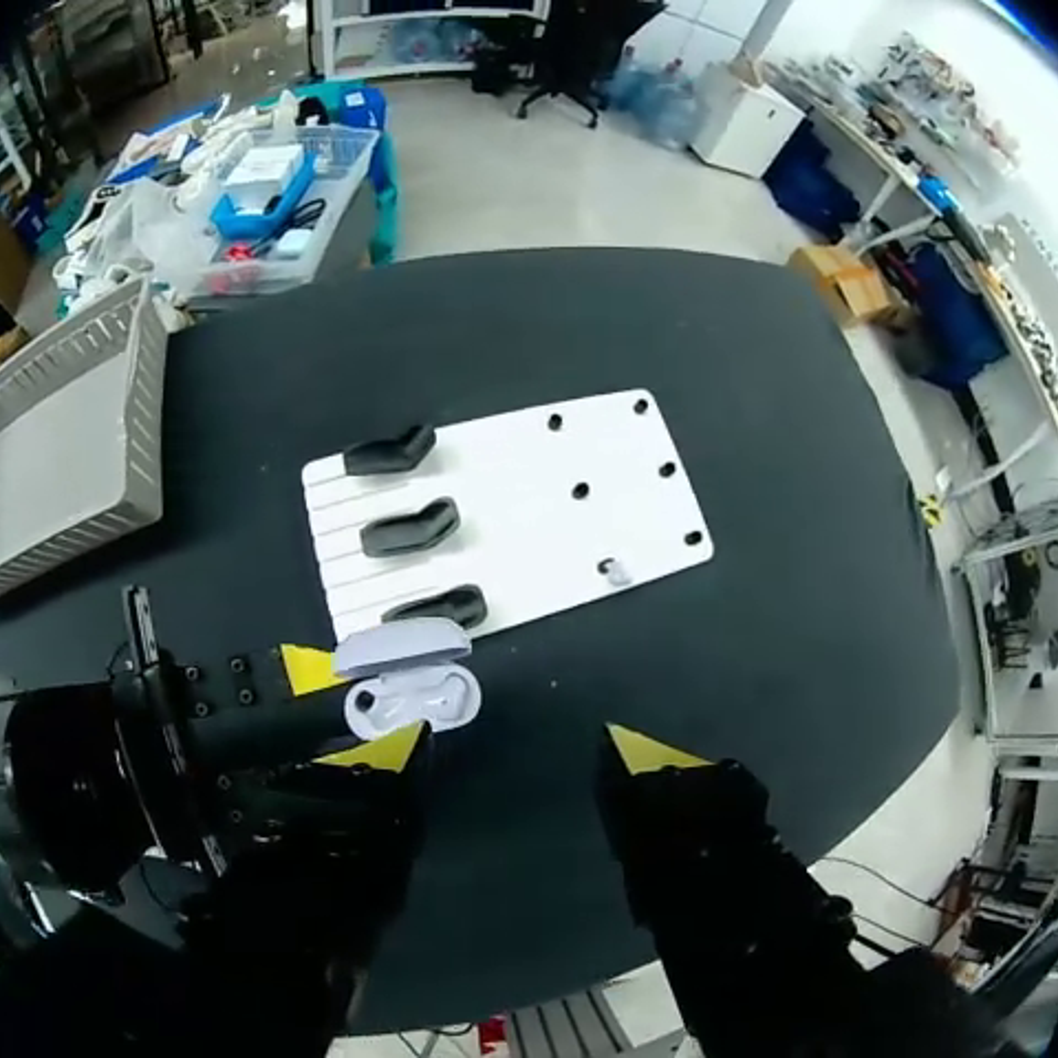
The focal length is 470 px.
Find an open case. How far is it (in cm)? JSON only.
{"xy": [408, 677], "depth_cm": 15.7}
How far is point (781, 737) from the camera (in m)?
0.349
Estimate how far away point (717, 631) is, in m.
0.358
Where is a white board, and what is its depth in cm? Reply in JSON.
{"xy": [552, 472], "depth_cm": 35.5}
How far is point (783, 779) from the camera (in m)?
0.341
